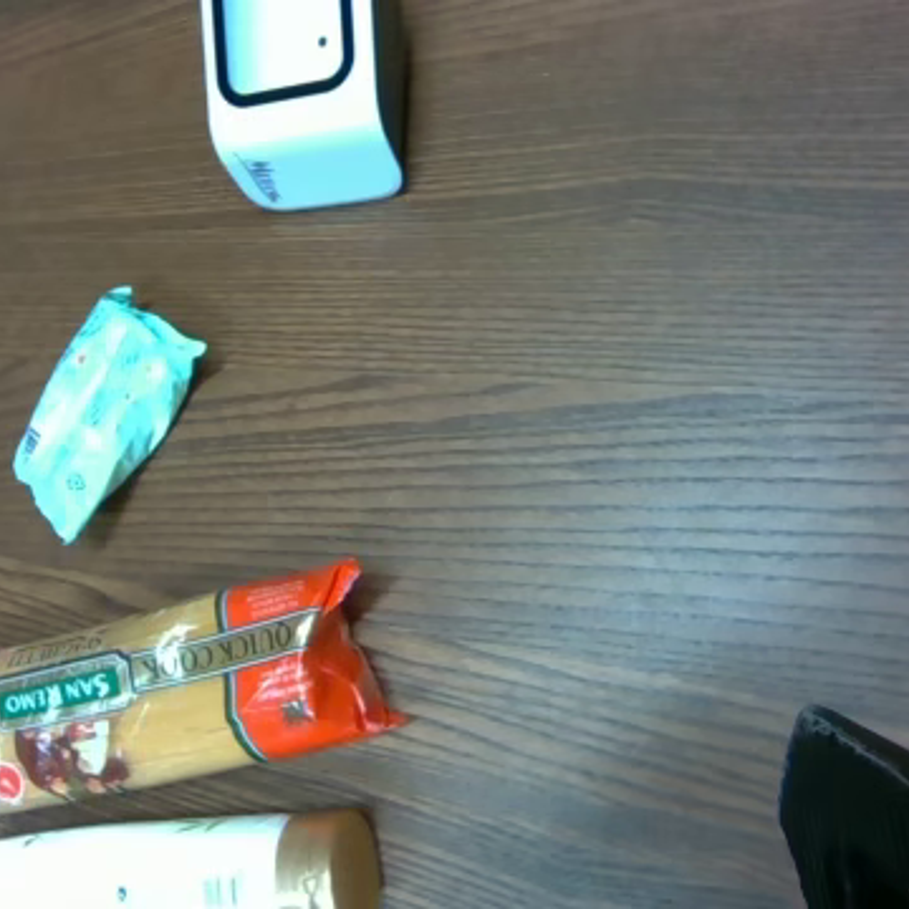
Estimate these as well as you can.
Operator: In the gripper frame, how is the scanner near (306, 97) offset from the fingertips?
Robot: Left by 3.7 centimetres / up by 6.3 centimetres / forward by 34.3 centimetres.
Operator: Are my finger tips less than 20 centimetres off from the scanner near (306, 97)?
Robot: No.
